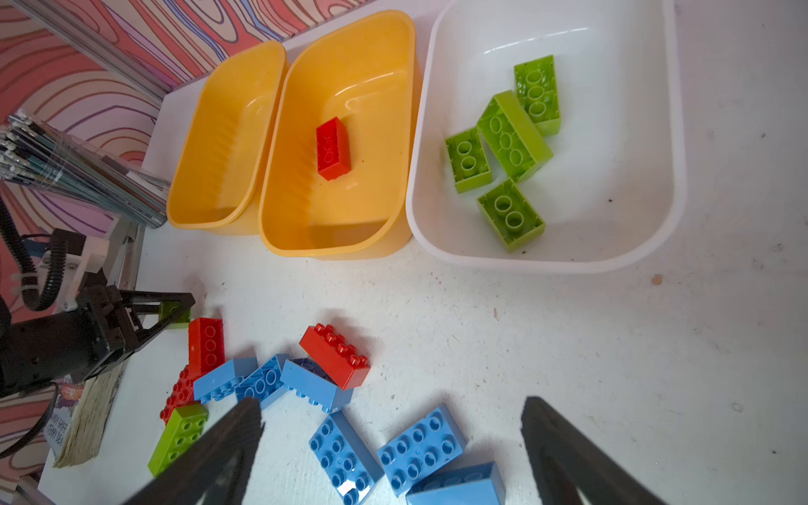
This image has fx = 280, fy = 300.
[request] Suppose a detector swapped the horizontal pixel positions of the lime green lego seen at column 511, row 135 and the light blue brick seen at column 354, row 472, with x growing rightward. Would the x-value it gives the lime green lego seen at column 511, row 135 be too small or too large?
[reply] Too small.
[request] If you read the image row by row starting at the top edge, which of the light blue brick seen at column 354, row 472 or the lime green lego seen at column 511, row 135 comes up first?
[reply] The lime green lego.
[request] Sorting the red lego seen at column 346, row 365 and the lime green lego seen at column 511, row 135 by pixel row counted from the top, smallest first, which ends up first in the list: the lime green lego seen at column 511, row 135 or the red lego seen at column 346, row 365?
[reply] The lime green lego.
[request] Mirror the photo across its vertical centre line. From the lime green lego seen at column 511, row 135, which way is the red lego seen at column 346, row 365 now, right or left?
[reply] Right.
